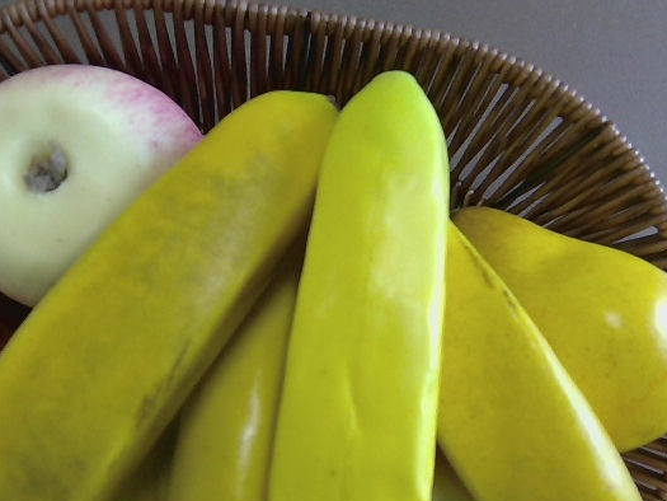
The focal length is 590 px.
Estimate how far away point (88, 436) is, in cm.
13.2
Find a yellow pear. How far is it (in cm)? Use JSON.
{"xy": [618, 321], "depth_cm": 16.3}
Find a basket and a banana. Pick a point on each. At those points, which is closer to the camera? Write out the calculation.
Basket: pixel (536, 155), depth ≈ 21.4 cm
Banana: pixel (70, 407), depth ≈ 13.2 cm
Comparison: 13.2 < 21.4
Closer: banana
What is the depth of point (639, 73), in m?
0.24
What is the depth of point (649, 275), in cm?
17.1
